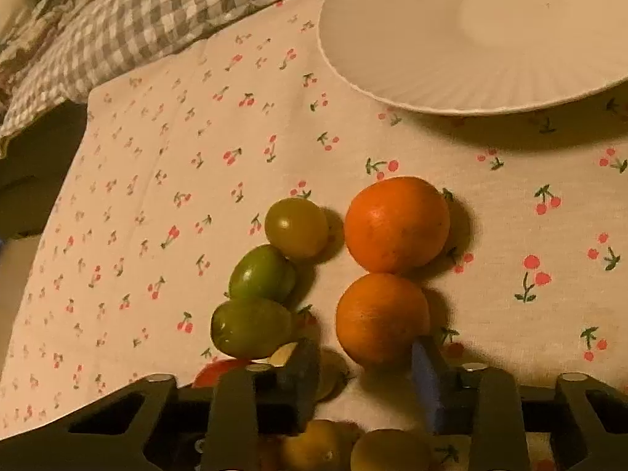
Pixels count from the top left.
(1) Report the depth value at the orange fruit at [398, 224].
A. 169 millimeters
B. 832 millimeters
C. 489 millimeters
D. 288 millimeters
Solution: A
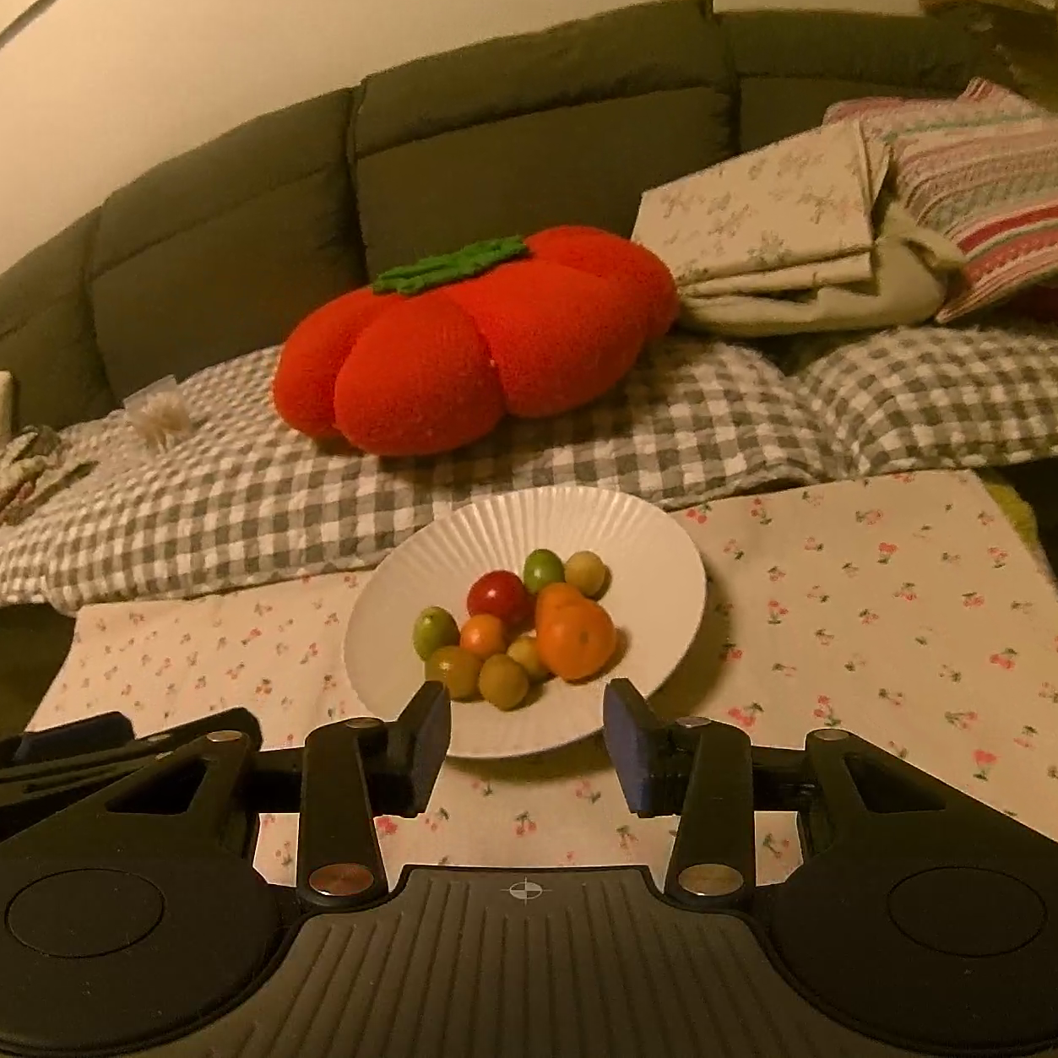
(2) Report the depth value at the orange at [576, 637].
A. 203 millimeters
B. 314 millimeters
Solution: B
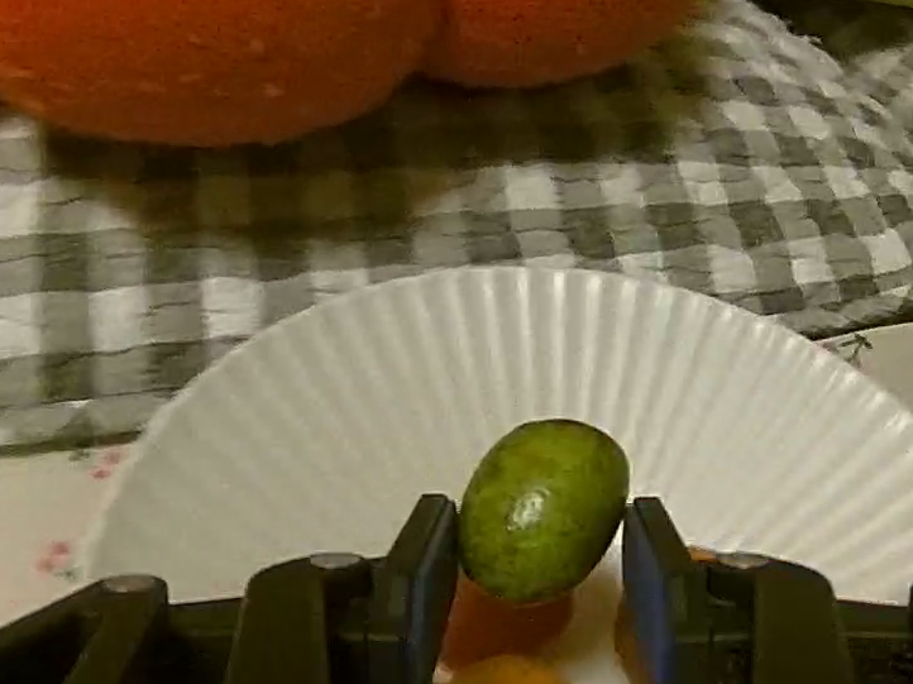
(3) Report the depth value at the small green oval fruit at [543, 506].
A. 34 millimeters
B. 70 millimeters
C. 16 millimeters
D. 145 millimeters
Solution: D
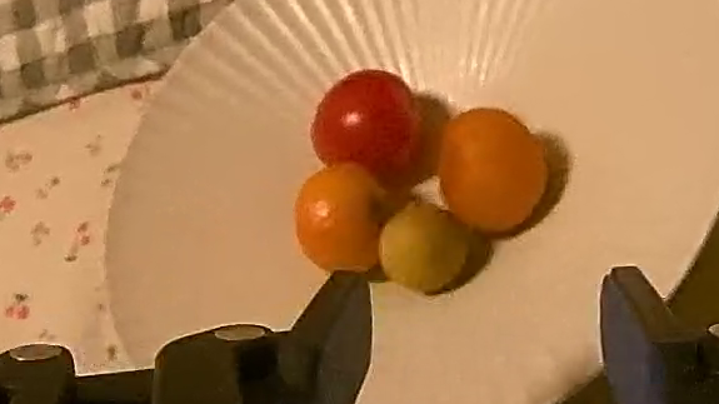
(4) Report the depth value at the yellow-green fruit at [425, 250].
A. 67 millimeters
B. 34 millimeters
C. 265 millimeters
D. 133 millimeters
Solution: C
